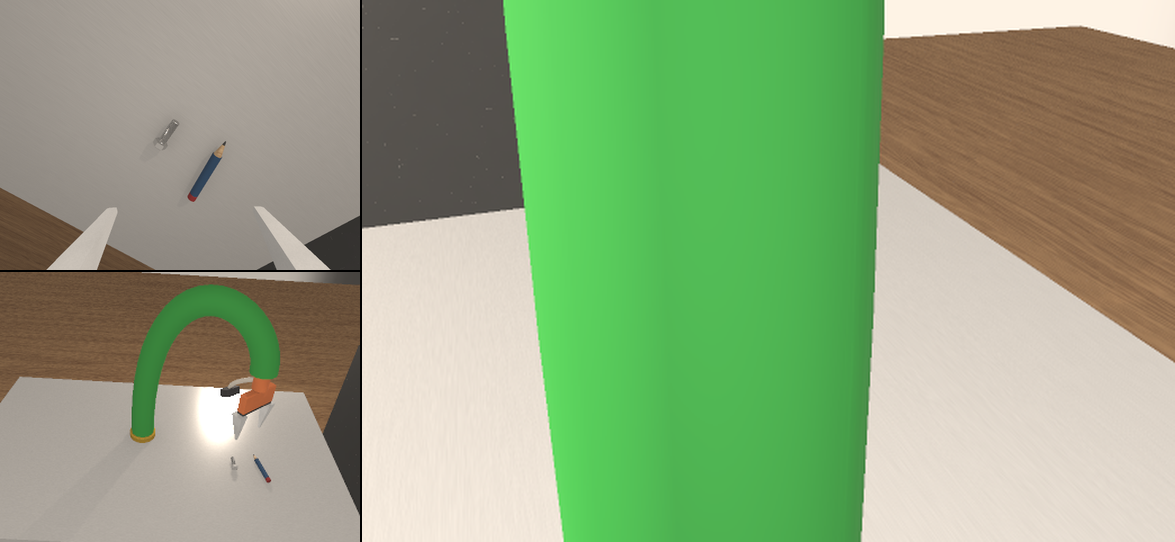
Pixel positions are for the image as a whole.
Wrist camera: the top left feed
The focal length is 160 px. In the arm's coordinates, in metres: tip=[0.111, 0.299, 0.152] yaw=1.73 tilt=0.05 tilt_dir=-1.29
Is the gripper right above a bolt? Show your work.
Bolt: pixel (166, 135)
Going straight down, the gripper lands at: (187, 137)
Error right in the picture ≈ -0.030 m
Error up in the picture ≈ 0.009 m
Picture right, in the arm's axes = (cos(yaw), sin(yaw)) = (cos(1.73), sin(1.73)) = (-0.159, 0.987)
Picture up, in the arm's axes = (-sin(yaw), cos(yaw)) = (-0.987, -0.159)
Move = error right × picture right + error up × picture up = -0.030 × (-0.159, 0.987) + 0.009 × (-0.987, -0.159) = (-0.004, -0.031) m
Goal = tip + move = (0.111, 0.299) + (-0.004, -0.031) = (0.107, 0.268) m
Distance to move = √((-0.004)² + (-0.031)²) = 0.031 m
Lined up (within 0.02 m)? 0.031 ≥ 0.02, so no
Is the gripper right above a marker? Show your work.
Marker: pixel (206, 173)
Going straight down, the gripper lands at: (187, 137)
Error right in the picture ≈ 0.029 m
Error up in the picture ≈ -0.054 m
Picture right, in the arm's axes = (cos(yaw), sin(yaw)) = (cos(1.73), sin(1.73)) = (-0.159, 0.987)
Picture up, in the arm's axes = (-sin(yaw), cos(yaw)) = (-0.987, -0.159)
Move = error right × picture right + error up × picture up = 0.029 × (-0.159, 0.987) + (-0.054) × (-0.987, -0.159) = (0.049, 0.037) m
Goal = tip + move = (0.111, 0.299) + (0.049, 0.037) = (0.160, 0.336) m
Distance to move = √(0.049² + 0.037²) = 0.061 m
Lined up (within 0.02 m)? 0.061 ≥ 0.02, so no
